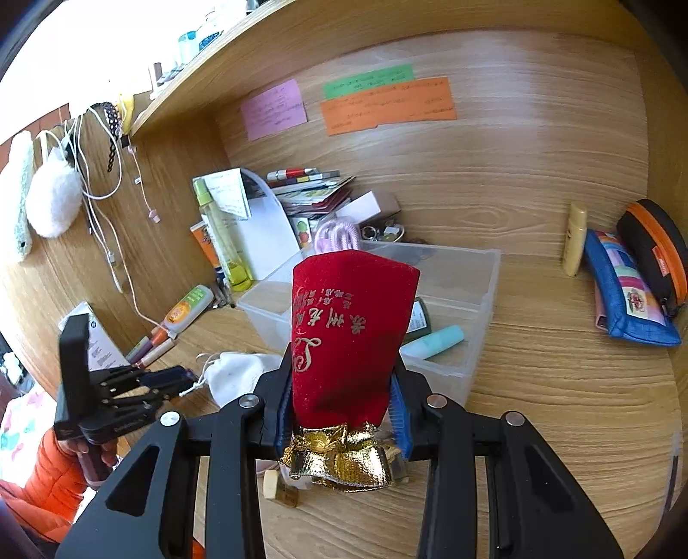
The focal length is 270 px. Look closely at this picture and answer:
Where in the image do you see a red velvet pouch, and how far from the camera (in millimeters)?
(351, 336), 84 millimeters

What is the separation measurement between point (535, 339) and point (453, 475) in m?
0.255

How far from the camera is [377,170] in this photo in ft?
1.285

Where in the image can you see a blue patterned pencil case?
(624, 293)

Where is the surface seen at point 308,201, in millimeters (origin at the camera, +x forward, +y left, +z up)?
(353, 44, 116)

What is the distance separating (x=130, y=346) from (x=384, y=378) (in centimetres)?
48.9

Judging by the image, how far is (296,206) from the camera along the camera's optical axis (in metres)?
0.367

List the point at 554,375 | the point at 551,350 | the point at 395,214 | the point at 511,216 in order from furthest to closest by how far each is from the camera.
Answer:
1. the point at 395,214
2. the point at 511,216
3. the point at 551,350
4. the point at 554,375

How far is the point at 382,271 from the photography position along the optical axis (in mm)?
88

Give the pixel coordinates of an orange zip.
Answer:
[654,254]

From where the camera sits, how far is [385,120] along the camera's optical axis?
0.334 metres

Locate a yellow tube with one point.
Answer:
(576, 239)

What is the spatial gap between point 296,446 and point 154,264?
0.470 m

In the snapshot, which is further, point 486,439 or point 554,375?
point 554,375

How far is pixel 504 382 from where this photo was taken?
201 mm

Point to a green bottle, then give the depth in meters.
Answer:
[419, 318], 0.249 meters

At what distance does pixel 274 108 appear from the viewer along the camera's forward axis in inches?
15.44

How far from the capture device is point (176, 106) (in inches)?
10.56

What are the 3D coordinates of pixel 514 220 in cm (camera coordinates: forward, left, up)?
(32.4, -25.8, 9.6)

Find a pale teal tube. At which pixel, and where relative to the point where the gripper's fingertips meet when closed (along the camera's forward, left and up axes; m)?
(434, 342), offset (0.115, -0.092, -0.019)

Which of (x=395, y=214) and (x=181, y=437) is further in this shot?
(x=395, y=214)

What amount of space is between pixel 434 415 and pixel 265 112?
0.521 metres

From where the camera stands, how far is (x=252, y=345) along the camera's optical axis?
13.32 inches
